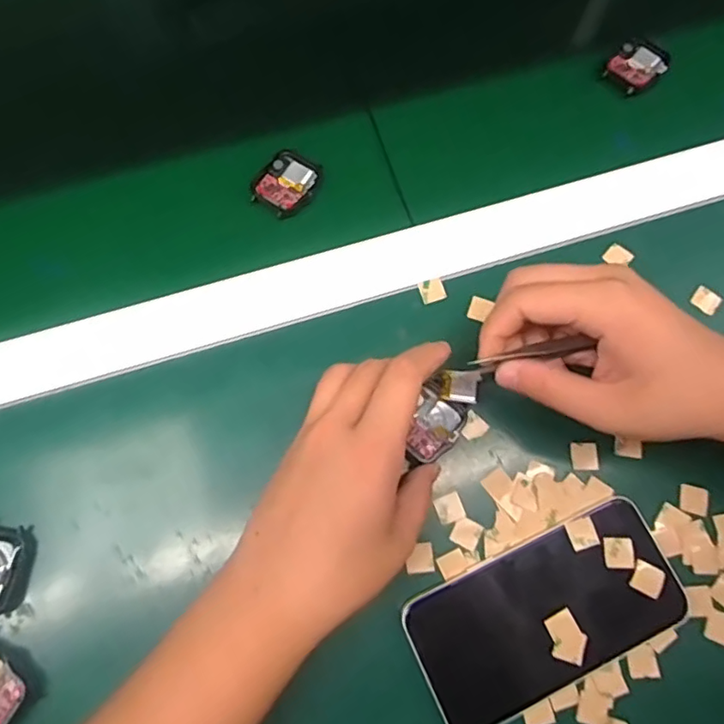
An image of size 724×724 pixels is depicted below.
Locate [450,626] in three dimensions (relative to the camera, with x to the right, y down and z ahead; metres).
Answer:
(0.047, 0.140, 0.305)

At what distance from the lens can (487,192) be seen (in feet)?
2.264

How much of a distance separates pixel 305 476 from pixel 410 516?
0.203 feet

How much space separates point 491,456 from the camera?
0.335 metres

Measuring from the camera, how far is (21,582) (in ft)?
1.015

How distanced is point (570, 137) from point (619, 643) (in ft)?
1.651

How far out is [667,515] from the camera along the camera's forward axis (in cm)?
33.1

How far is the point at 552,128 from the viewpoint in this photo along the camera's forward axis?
2.006 feet

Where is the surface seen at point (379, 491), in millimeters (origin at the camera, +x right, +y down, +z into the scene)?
(8, 59, 260)

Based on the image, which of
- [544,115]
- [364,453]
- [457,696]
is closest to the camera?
[364,453]

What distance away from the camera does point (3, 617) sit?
31.3 centimetres

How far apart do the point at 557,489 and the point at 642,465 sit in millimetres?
55

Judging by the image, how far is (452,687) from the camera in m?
0.298

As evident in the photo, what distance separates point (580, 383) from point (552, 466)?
2.88 inches

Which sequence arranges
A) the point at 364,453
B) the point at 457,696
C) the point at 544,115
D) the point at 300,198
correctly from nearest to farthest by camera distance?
the point at 364,453 → the point at 457,696 → the point at 300,198 → the point at 544,115

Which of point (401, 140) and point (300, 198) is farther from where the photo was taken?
point (401, 140)

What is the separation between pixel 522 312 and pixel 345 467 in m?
0.117

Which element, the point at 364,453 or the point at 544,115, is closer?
the point at 364,453

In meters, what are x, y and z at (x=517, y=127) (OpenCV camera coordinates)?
(0.176, -0.266, 0.633)

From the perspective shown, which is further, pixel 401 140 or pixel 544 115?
pixel 401 140

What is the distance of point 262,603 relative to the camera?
24.2 cm

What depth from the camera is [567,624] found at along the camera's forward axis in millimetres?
307

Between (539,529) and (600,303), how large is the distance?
13.8cm
